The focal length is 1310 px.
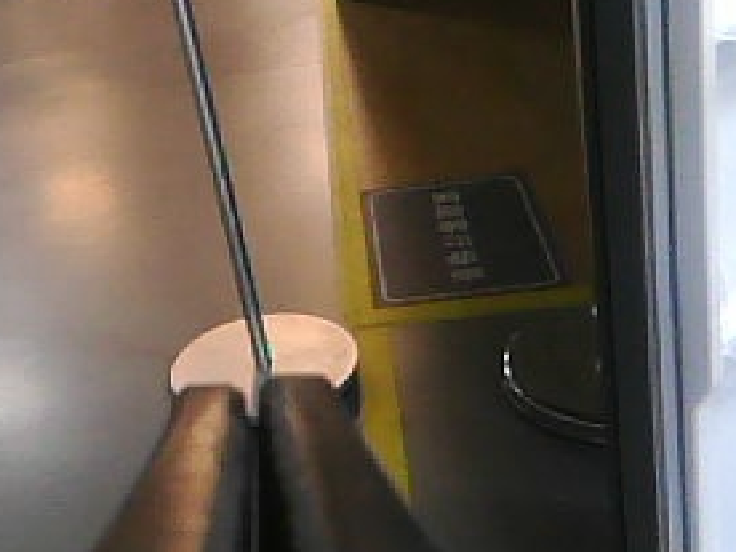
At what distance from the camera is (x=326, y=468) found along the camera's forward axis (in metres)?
0.099

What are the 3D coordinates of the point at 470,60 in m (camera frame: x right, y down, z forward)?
(0.241, -0.503, 3.069)

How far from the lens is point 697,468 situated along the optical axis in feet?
3.735

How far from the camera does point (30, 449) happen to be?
182.9cm

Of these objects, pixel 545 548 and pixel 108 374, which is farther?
pixel 108 374

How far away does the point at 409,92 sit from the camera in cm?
292.9

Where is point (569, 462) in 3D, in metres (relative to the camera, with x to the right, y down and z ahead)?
(0.242, 0.224, 1.671)

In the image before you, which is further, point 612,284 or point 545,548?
point 545,548

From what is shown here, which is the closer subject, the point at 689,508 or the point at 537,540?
the point at 689,508

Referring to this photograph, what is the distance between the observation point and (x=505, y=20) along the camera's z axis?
3.316m

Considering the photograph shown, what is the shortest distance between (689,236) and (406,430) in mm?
798

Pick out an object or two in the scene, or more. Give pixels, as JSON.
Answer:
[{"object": "stanchion pole", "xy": [188, 36]}]

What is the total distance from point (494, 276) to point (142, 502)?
6.690 ft

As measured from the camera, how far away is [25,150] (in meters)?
2.866

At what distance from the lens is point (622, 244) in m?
1.061

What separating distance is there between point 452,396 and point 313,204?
71.5 cm

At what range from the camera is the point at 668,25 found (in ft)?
3.170

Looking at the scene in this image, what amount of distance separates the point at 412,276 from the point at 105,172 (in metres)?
0.848
